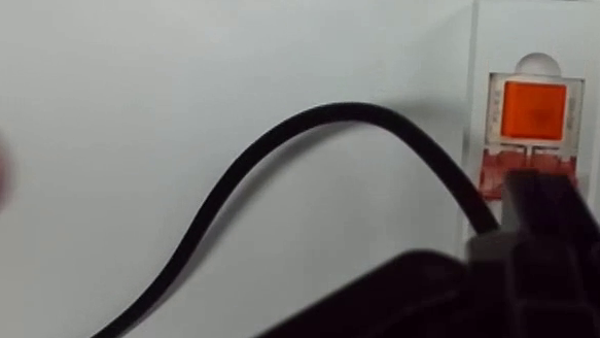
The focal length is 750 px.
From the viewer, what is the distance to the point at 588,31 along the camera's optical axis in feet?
0.794

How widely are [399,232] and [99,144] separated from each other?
135 millimetres

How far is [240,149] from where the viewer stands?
1.063 feet

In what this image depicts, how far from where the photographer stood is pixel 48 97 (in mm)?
340

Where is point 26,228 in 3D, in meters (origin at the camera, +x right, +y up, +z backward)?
(-0.120, -0.026, -0.358)

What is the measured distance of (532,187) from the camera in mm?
154

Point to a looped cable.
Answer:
[187,247]

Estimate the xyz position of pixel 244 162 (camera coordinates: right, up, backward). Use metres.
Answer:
(-0.022, 0.003, -0.313)

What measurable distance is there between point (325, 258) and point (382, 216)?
0.031 m

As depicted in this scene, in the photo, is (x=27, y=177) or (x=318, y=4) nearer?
(x=318, y=4)

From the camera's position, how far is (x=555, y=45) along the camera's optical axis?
246 mm

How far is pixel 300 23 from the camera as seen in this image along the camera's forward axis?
0.305 meters

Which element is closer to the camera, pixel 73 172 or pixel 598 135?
pixel 598 135

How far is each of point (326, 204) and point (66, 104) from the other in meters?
0.120

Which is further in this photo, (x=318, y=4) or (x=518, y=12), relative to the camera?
(x=318, y=4)

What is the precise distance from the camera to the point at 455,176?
9.23 inches

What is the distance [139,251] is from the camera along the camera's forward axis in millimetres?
347

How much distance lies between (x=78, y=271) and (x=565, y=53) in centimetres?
23.3
